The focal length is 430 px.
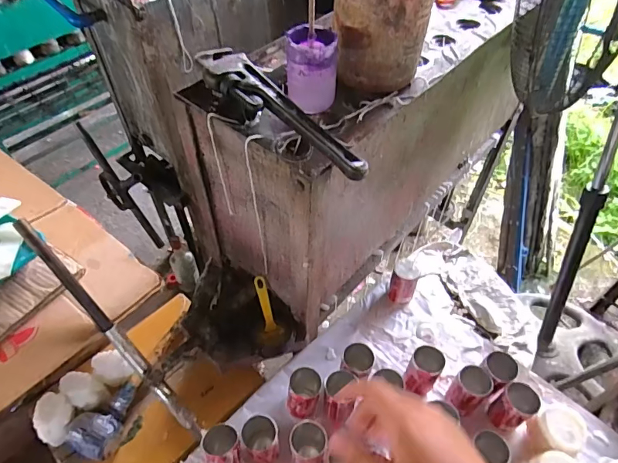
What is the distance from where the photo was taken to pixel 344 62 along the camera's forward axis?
60.9 centimetres

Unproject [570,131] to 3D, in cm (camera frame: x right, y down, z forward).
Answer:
(127.2, -48.7, 208.2)

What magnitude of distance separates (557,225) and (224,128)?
4.719 feet

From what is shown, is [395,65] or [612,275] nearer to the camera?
[395,65]

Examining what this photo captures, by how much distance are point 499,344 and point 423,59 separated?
61.5 cm

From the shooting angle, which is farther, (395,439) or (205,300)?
(205,300)

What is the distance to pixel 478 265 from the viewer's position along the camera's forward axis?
106.0 cm

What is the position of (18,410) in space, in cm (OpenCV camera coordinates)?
(-50.9, 31.4, 74.8)

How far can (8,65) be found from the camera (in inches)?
55.95

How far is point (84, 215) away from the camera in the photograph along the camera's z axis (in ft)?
2.57

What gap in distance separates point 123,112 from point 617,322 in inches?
66.61

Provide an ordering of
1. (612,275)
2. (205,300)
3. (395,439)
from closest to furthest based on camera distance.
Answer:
(395,439) < (205,300) < (612,275)

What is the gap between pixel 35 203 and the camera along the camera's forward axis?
2.530ft

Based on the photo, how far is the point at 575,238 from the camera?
101.6cm

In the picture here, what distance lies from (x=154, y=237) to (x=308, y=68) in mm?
937

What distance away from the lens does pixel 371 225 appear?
761 millimetres

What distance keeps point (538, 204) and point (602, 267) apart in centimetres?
49.5

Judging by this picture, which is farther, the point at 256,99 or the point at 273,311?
the point at 273,311

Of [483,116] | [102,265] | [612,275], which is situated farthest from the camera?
[612,275]

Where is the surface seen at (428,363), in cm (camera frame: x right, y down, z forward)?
(19.9, 22.1, 71.4)

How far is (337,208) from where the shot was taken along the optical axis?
589 mm

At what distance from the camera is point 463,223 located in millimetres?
1414

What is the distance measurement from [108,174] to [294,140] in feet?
2.78
